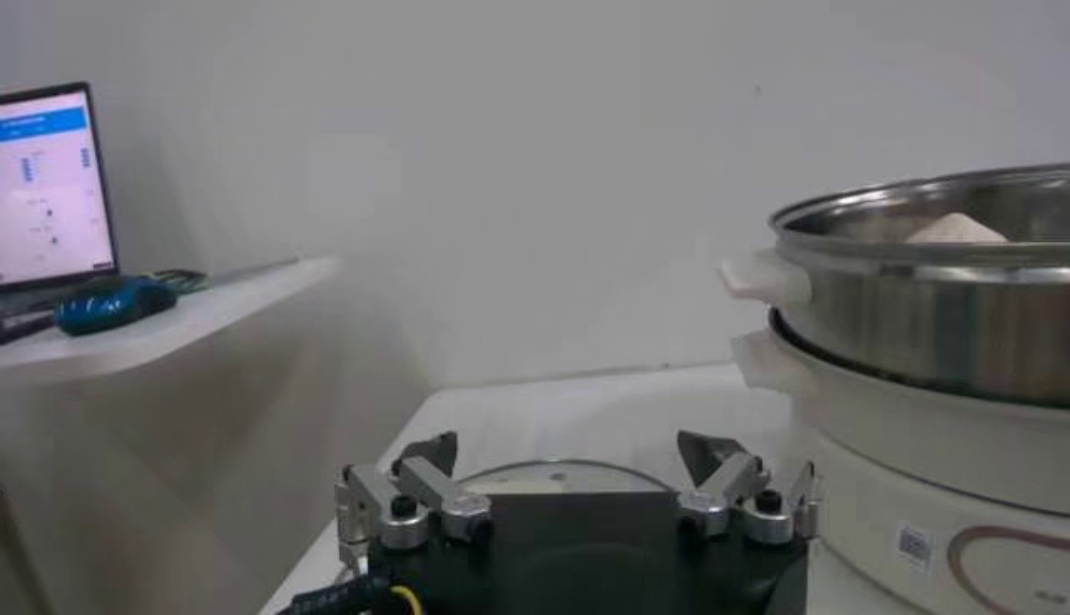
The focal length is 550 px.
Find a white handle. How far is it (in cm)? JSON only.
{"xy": [759, 276], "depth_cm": 33.7}
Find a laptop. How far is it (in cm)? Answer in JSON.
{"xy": [57, 238], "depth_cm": 68.8}
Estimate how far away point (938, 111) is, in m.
0.59
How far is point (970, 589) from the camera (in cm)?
27.7
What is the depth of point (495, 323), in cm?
73.4
